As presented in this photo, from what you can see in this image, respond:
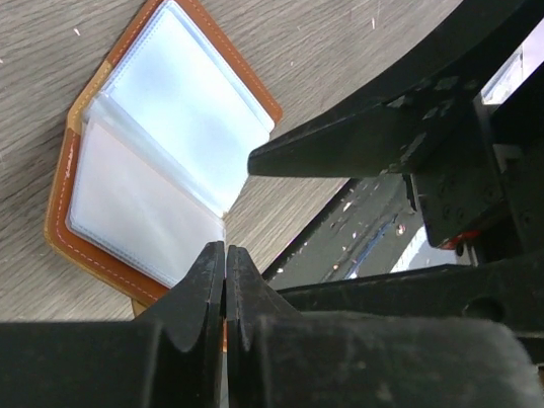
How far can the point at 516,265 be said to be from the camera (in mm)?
115

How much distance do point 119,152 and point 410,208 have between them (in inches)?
12.94

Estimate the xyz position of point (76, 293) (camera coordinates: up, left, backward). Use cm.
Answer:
(-4.0, 8.7, -18.8)

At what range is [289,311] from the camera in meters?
0.090

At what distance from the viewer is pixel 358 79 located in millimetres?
348

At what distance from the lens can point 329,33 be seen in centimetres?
31.1

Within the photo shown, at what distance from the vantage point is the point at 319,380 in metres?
0.032

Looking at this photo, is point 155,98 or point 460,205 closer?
point 460,205

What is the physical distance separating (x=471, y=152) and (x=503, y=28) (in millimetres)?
45

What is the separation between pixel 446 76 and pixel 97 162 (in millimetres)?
127

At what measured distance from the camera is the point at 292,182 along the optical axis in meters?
0.299

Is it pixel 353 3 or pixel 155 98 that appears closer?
pixel 155 98

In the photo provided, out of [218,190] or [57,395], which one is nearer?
[57,395]

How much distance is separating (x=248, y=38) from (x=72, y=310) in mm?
174

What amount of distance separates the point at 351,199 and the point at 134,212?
8.91 inches

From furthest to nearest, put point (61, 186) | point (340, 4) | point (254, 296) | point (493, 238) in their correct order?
point (340, 4), point (493, 238), point (61, 186), point (254, 296)

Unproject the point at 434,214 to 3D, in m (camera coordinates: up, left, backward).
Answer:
(-0.004, -0.067, -0.188)

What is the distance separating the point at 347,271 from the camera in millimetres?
367

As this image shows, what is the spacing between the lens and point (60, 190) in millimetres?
140

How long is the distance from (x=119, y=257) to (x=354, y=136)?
3.95 inches

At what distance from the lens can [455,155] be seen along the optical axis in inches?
6.94

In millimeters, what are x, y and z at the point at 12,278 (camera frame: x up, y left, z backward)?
(-30, 104, -167)

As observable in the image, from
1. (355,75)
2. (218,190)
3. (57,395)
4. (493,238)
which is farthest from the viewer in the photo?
(355,75)
